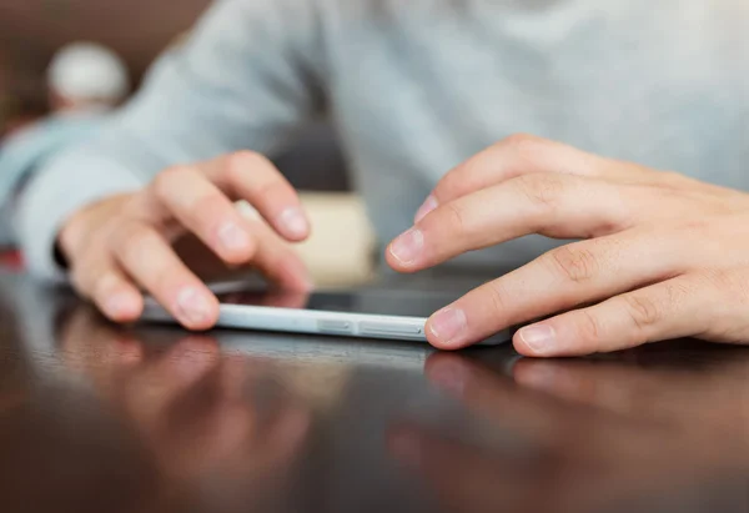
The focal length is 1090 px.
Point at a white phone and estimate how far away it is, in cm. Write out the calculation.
Position in the image: (328, 312)
Opposite edges: (146, 307), (511, 330)
Span in the image = √((511 - 146)² + (330 - 307)²) = 366 px
Actual span ≈ 13.8 cm
Depth = focal length · actual span / span in the image = 1090 · 13.8 / 366 = 41.1 cm
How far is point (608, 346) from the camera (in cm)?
36.6
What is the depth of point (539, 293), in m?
0.38
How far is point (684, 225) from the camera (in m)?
0.40
